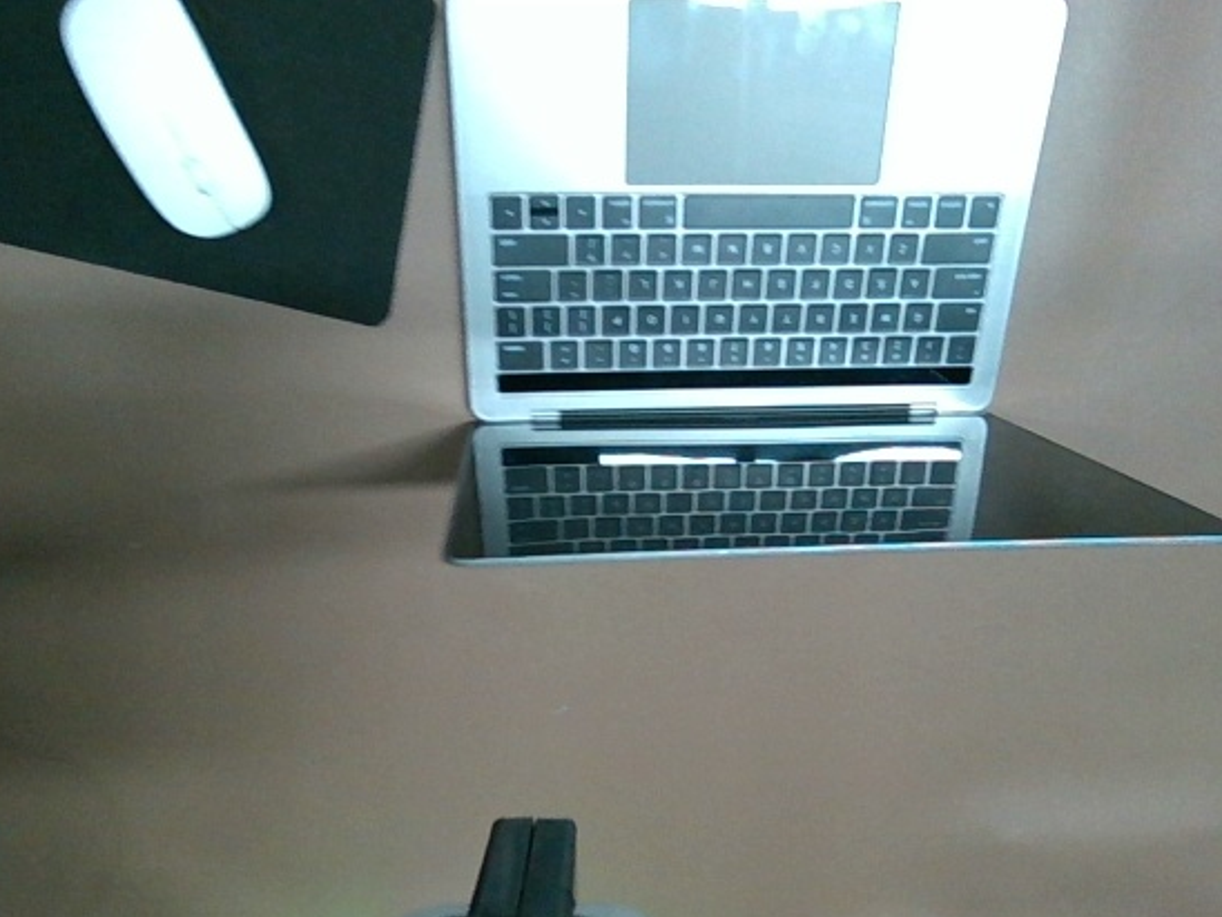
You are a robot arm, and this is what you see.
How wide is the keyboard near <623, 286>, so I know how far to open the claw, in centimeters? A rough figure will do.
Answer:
9
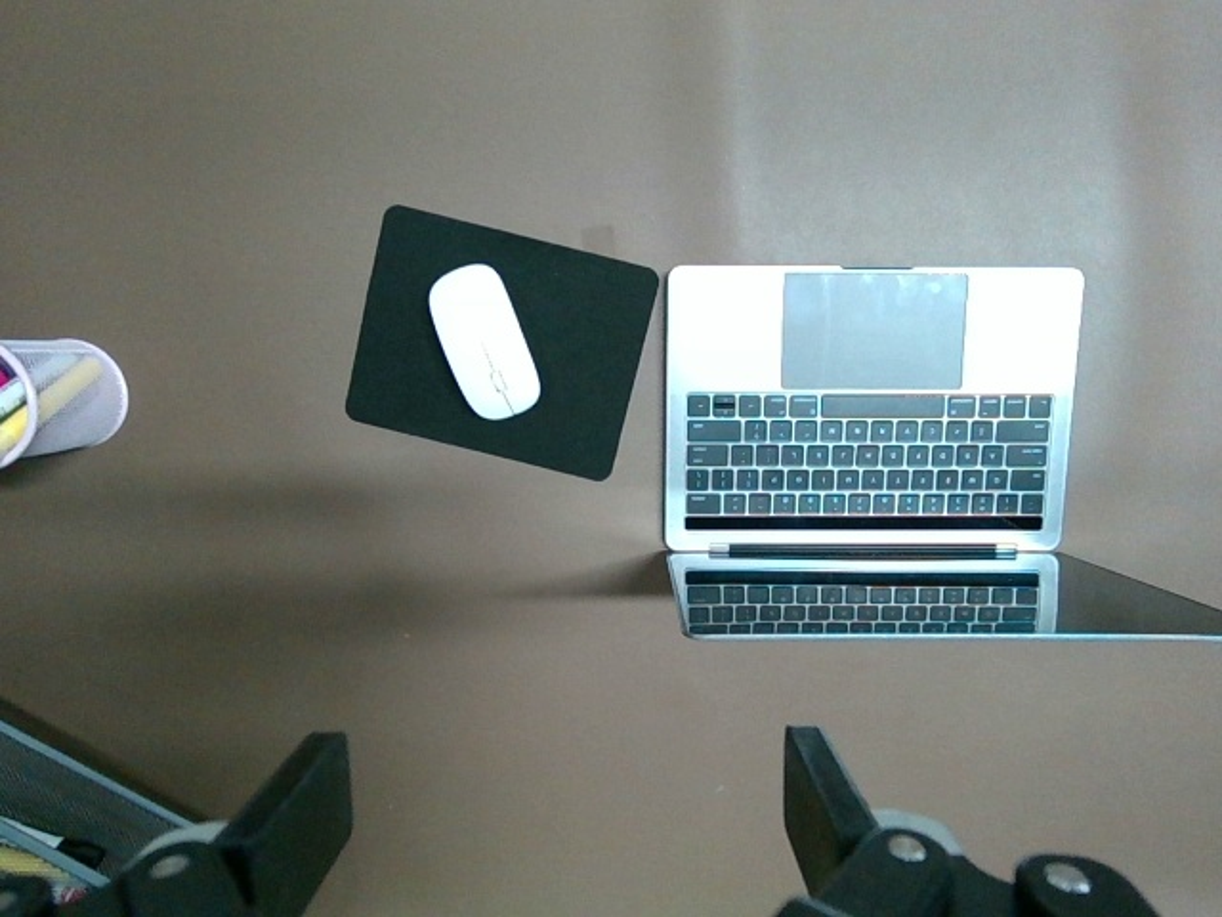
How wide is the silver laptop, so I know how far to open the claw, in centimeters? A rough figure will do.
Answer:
30
